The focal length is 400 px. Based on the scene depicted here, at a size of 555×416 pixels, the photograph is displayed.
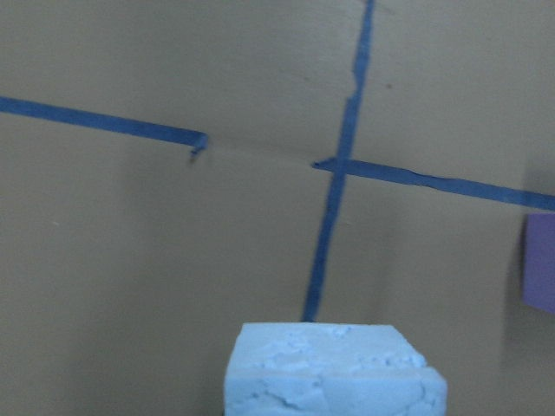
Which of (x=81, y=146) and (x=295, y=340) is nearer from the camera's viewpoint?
(x=295, y=340)

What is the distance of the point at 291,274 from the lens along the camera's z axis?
0.264 m

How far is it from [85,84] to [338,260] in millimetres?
201

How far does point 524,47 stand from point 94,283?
0.327m

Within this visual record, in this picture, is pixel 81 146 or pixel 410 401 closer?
pixel 410 401

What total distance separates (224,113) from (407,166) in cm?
12.6

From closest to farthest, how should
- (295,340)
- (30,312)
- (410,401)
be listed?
(410,401) < (295,340) < (30,312)

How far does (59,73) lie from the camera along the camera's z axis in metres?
0.260

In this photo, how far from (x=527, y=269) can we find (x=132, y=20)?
0.308 metres

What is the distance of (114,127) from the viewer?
0.260m

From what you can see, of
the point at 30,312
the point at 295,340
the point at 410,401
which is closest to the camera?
the point at 410,401

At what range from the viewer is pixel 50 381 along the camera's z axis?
0.258 m

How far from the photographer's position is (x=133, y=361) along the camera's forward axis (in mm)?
259

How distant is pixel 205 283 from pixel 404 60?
0.199m

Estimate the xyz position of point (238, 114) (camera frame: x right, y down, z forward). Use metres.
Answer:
(-0.026, -0.060, 0.263)

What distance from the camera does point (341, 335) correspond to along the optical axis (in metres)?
0.139

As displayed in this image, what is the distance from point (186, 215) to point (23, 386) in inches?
5.98

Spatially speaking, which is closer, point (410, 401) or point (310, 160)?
point (410, 401)

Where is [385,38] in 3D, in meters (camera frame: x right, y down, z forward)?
(0.071, -0.113, 0.268)

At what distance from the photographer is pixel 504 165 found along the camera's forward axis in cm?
27.0

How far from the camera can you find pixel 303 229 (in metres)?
0.264

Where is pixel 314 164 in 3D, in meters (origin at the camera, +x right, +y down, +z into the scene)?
(0.024, -0.028, 0.265)

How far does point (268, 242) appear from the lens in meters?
0.263
